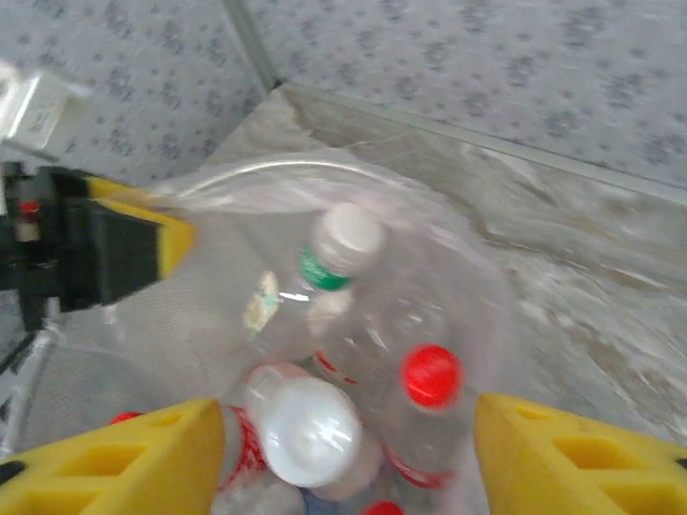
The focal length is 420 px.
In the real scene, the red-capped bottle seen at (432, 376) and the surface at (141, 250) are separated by 17.7 cm, point to point.
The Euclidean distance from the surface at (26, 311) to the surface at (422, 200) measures 21.1 cm.
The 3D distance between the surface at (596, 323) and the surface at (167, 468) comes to 46.8 cm.
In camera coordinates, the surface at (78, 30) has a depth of 56.2 cm.
